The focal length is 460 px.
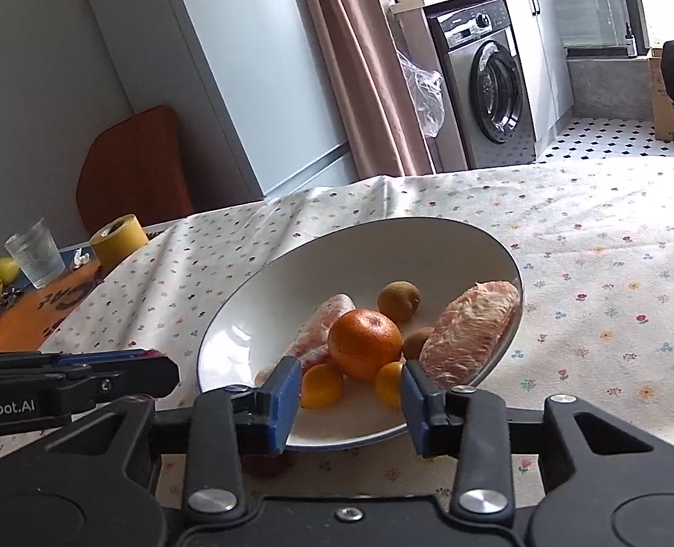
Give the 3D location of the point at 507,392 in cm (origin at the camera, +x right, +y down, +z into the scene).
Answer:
(9.3, 6.6, 23.3)

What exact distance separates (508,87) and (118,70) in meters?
1.561

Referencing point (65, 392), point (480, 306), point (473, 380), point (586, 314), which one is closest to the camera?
point (65, 392)

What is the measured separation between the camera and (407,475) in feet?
0.698

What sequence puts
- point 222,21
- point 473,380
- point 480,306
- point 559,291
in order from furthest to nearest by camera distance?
point 222,21 → point 559,291 → point 480,306 → point 473,380

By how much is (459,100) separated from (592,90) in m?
1.327

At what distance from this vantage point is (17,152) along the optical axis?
110.6cm

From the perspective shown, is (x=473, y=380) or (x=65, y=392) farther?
(x=473, y=380)

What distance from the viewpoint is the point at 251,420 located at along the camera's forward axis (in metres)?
0.094

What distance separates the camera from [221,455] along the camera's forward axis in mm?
70

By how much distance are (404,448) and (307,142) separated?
1064 millimetres

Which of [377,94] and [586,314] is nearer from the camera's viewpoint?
[586,314]

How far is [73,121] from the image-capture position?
1211 mm

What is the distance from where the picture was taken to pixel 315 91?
1179mm

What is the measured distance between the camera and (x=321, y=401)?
25.8 centimetres

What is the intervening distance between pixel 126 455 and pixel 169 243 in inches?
21.30

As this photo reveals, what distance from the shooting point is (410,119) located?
4.335 feet

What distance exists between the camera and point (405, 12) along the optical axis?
140.9cm

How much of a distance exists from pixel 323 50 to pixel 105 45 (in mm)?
720

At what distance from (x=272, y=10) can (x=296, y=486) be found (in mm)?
1136

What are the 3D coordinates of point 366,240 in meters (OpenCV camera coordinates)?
(0.023, -0.025, 0.357)

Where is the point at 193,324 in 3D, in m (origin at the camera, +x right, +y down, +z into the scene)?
(-0.130, 0.047, 0.401)
